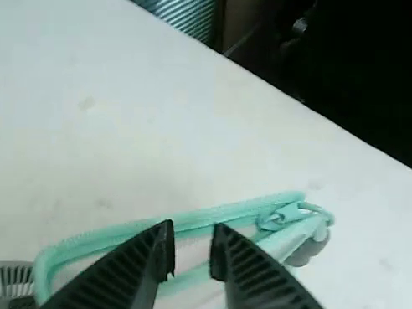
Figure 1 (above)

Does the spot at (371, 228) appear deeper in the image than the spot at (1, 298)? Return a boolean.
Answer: True
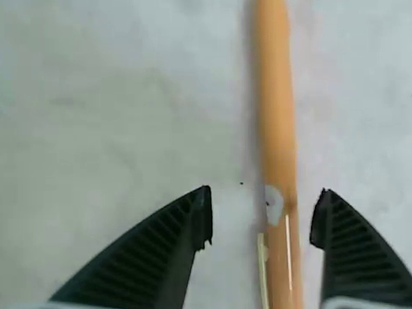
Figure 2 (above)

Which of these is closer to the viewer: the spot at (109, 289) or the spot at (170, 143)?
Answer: Of the spot at (109, 289) and the spot at (170, 143), nearest the camera position is the spot at (109, 289).
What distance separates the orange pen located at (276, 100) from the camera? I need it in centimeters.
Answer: The camera sees the orange pen located at (276, 100) at a depth of 13.3 centimetres.
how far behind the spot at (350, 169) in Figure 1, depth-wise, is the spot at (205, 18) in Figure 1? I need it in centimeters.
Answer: Behind the spot at (350, 169) in Figure 1, at a greater camera distance, sits the spot at (205, 18) in Figure 1, by 87.6 centimetres.
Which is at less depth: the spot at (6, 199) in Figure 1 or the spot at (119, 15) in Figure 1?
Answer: In the depth comparison of the spot at (6, 199) in Figure 1 and the spot at (119, 15) in Figure 1, the closer one is the spot at (6, 199) in Figure 1.
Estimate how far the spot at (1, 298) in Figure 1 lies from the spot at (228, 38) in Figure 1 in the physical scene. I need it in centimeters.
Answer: A straight line from the spot at (228, 38) in Figure 1 to the spot at (1, 298) in Figure 1 would be 148.4 centimetres long.
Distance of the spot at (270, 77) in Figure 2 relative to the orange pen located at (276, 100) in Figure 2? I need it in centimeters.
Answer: Going straight from the orange pen located at (276, 100) in Figure 2 to the spot at (270, 77) in Figure 2 covers 0.8 centimetres.
